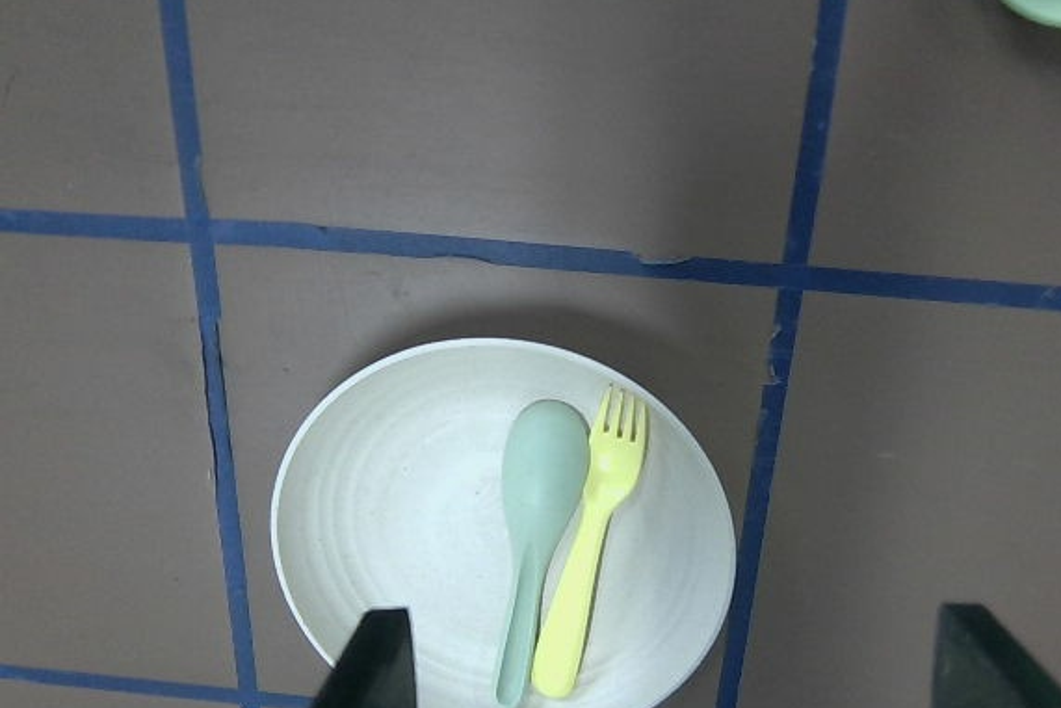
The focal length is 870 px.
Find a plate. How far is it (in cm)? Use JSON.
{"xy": [385, 493], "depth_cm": 38.7}
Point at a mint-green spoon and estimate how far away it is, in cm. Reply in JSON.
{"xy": [547, 452], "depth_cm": 36.3}
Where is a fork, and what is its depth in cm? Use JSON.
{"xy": [621, 424], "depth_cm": 36.4}
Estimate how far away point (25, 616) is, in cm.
42.8
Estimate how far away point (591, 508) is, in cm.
37.4
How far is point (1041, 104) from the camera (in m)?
0.32
